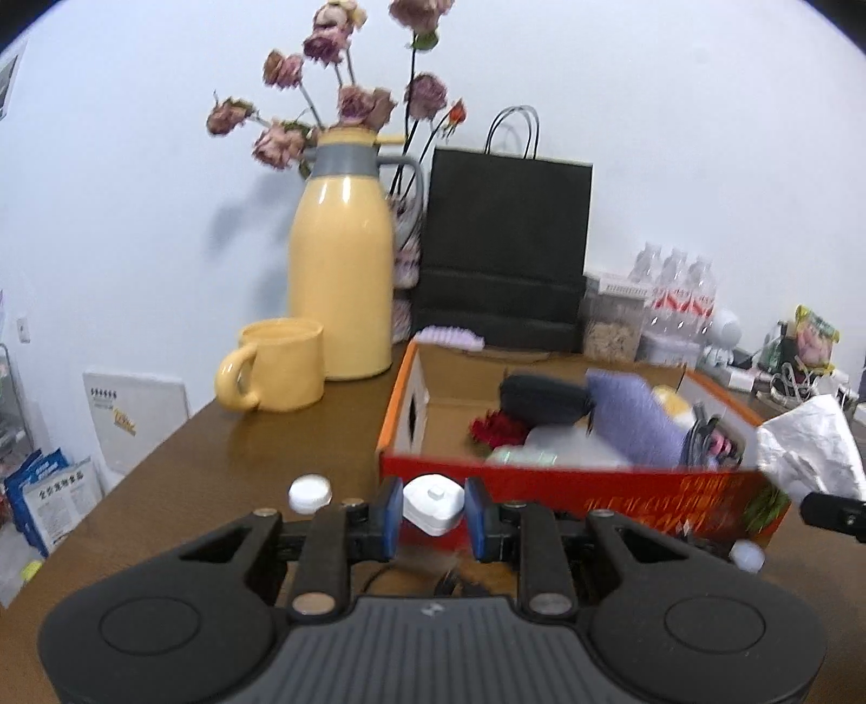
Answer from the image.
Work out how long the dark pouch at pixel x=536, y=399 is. Judging from the image, the dark pouch at pixel x=536, y=399 is about 0.068 metres long.
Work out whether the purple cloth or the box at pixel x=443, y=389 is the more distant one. Of the purple cloth and the box at pixel x=443, y=389, the camera is farther from the box.
